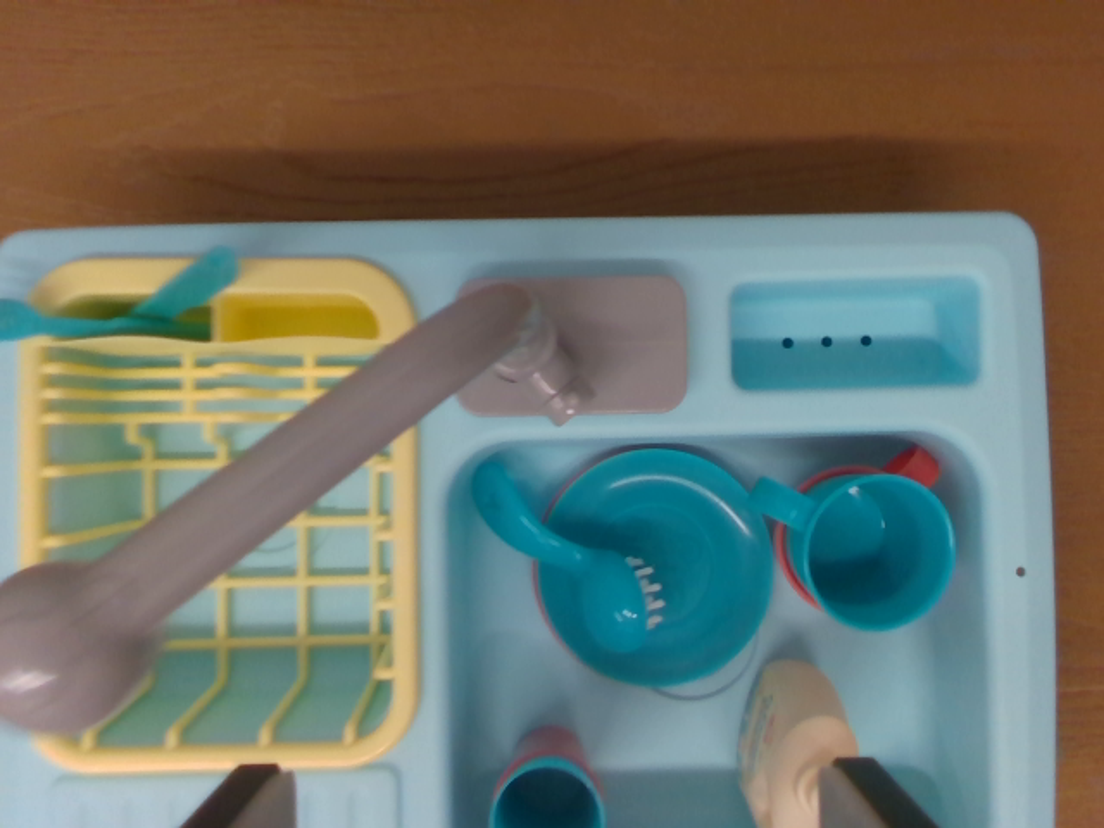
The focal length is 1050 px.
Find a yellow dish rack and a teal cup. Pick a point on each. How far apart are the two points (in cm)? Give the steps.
Yellow dish rack: at (288, 663), depth ≈ 43.9 cm
Teal cup: at (871, 535), depth ≈ 42.7 cm
Difference across the image ≈ 24.4 cm
Depth difference = 43.9 − 42.7 = 1.2 cm
Distance = √(difference across the image² + depth difference²) = √(24.4² + 1.2²) = 24.4 cm
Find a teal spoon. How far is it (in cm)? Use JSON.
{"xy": [611, 594], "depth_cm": 41.1}
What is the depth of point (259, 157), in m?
0.495
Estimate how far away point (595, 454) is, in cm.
44.4
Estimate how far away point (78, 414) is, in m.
0.399
